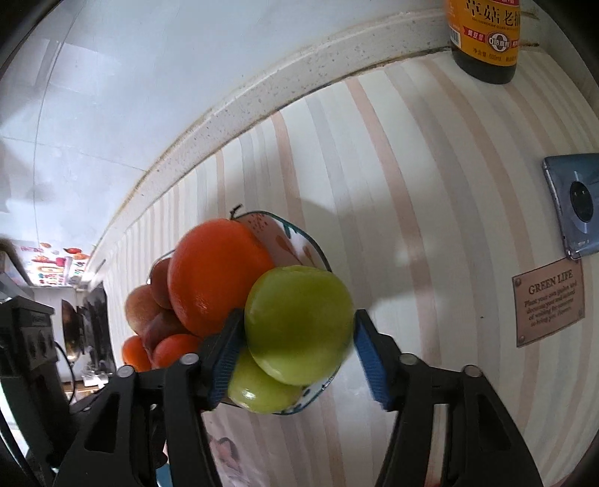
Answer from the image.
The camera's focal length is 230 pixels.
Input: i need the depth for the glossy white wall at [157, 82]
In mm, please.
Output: 136 mm
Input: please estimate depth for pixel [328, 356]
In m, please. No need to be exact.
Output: 0.09 m
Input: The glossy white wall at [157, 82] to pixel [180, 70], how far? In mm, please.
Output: 25 mm
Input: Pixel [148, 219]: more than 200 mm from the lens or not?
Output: Yep
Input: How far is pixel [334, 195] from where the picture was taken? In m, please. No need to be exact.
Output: 0.16 m
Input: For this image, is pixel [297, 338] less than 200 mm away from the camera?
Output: Yep
